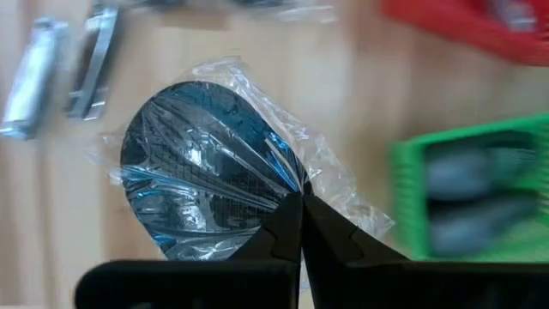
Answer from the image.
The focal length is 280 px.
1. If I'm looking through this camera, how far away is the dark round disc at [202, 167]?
About 126 millimeters
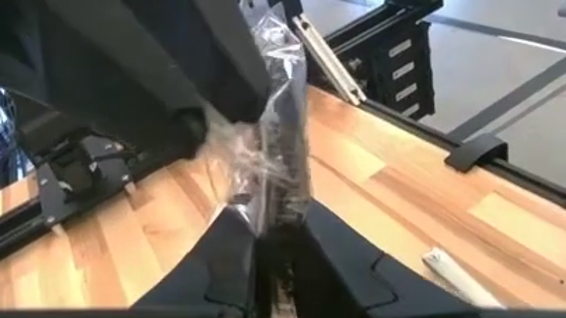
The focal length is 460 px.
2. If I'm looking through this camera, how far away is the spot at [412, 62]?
About 791 millimeters
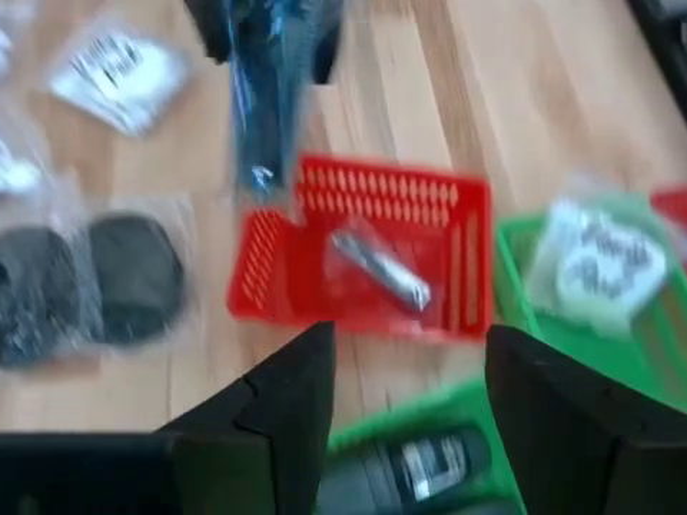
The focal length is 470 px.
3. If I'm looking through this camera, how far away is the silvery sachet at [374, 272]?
About 324 millimeters
